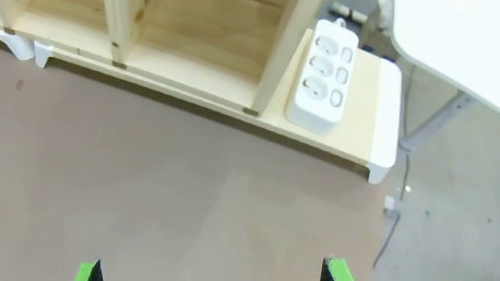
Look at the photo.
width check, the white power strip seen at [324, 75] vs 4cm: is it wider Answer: yes
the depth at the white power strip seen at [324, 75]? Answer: Estimated at 522mm.
